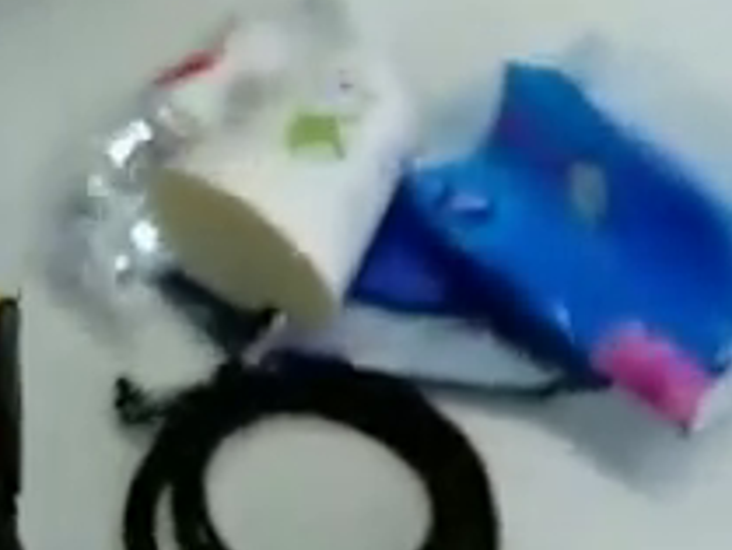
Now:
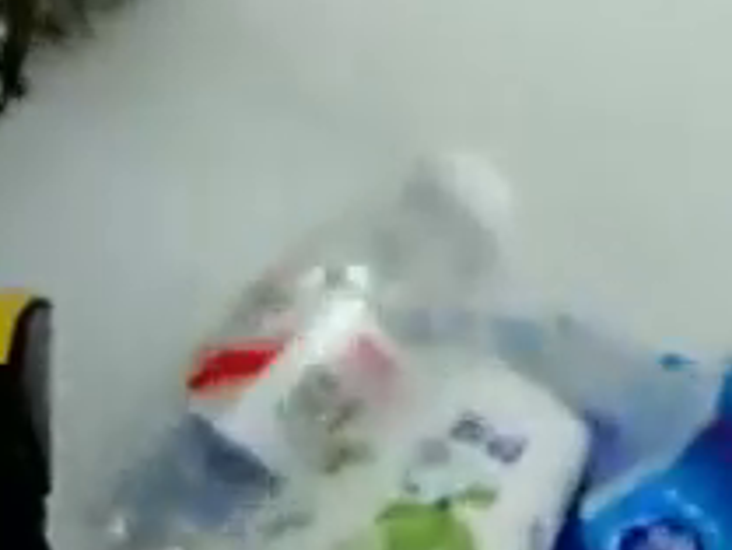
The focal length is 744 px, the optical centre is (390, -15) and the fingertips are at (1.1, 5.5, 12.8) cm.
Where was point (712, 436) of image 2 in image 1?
[501, 137]
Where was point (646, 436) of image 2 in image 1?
[456, 137]
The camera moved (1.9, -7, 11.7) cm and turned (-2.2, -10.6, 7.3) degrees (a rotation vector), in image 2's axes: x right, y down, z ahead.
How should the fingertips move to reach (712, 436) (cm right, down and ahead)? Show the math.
Same point in image 1: (501, 137)
Lens distortion: too large to triangulate
Estimated depth ≈ 13.9 cm
Right of the camera ≈ 7.6 cm
Down from the camera ≈ 10.6 cm
Offset = (right, down, depth) - fingertips = (7.6, 10.6, 13.9) - (1.1, 5.5, 12.8) = (6.5, 5.1, 1.1) cm
Would the fingertips close on that exact spot? no
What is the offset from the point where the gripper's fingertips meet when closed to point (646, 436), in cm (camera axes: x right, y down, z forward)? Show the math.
Same point in image 1: (456, 137)
Lens distortion: too large to triangulate
Estimated depth ≈ 16.6 cm
Right of the camera ≈ 6.9 cm
Down from the camera ≈ 12.2 cm
Offset = (right, down, depth) - fingertips = (6.9, 12.2, 16.6) - (1.1, 5.5, 12.8) = (5.8, 6.7, 3.8) cm
Would the fingertips close on that exact spot? no
